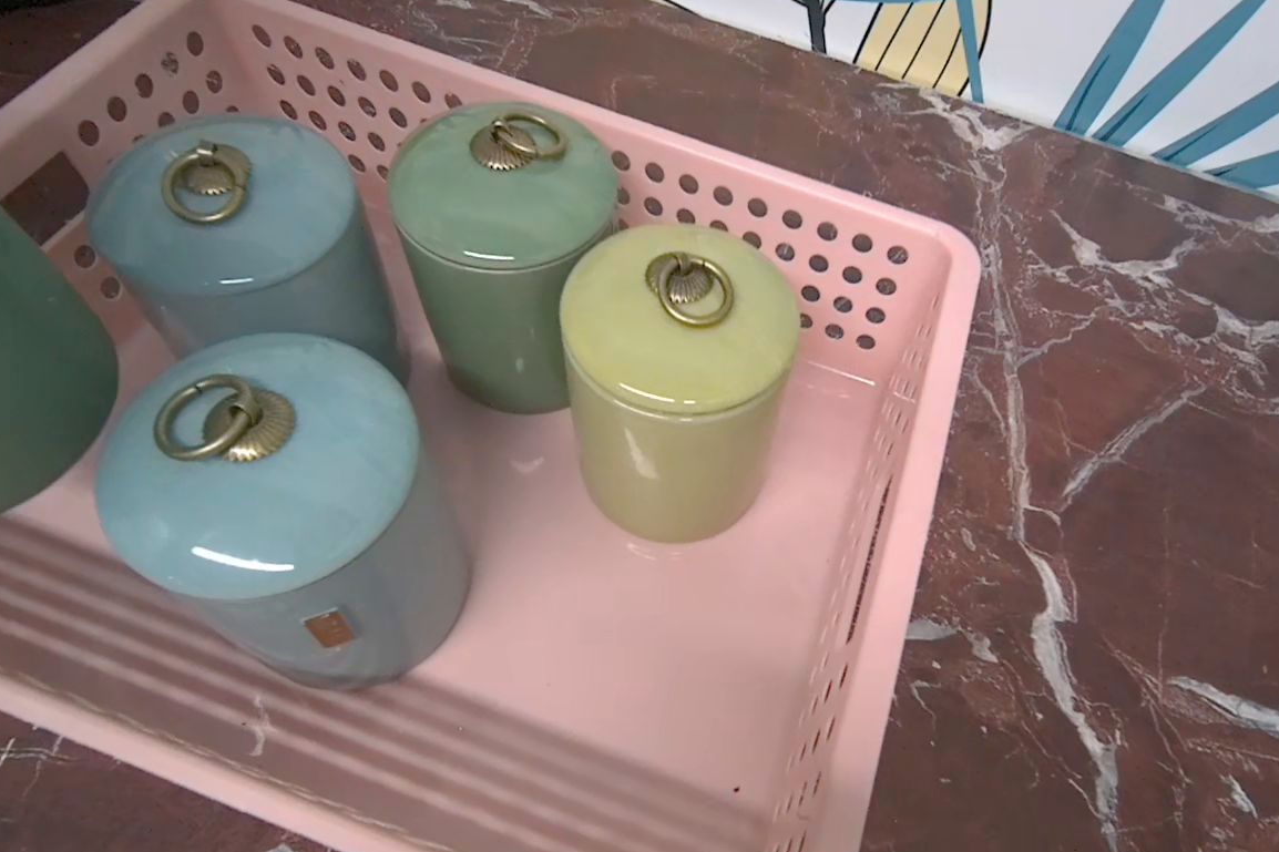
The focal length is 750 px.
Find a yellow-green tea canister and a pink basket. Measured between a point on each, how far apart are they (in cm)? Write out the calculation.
Yellow-green tea canister: at (677, 307), depth ≈ 23.1 cm
Pink basket: at (611, 773), depth ≈ 26.1 cm
Offset in the image plane ≈ 14.6 cm
Depth offset = 26.1 - 23.1 = 3.0 cm
Total distance = √(offset in the image plane² + depth offset²) = √(14.6² + 3.0²) = 14.9 cm
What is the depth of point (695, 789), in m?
0.261
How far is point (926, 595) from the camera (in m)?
0.309
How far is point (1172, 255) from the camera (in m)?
0.427
